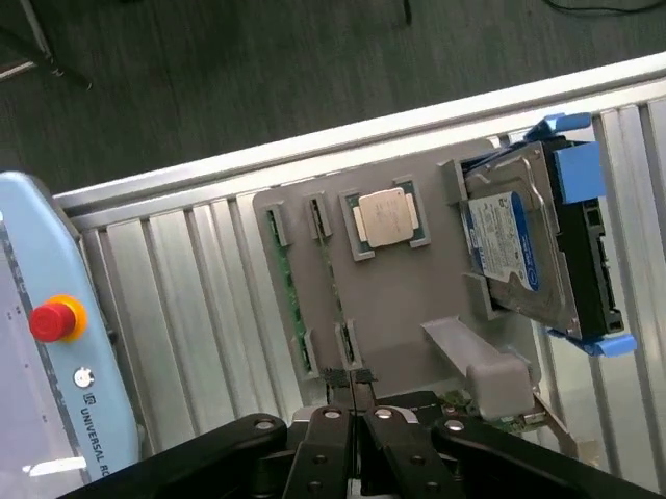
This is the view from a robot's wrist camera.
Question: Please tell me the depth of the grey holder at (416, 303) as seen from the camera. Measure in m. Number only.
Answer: 0.349

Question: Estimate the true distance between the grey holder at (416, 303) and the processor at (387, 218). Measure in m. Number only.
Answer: 0.077

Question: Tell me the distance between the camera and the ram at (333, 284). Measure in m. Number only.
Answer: 0.345

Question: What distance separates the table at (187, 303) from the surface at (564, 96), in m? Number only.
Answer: 0.373

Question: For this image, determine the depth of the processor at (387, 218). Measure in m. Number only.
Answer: 0.332

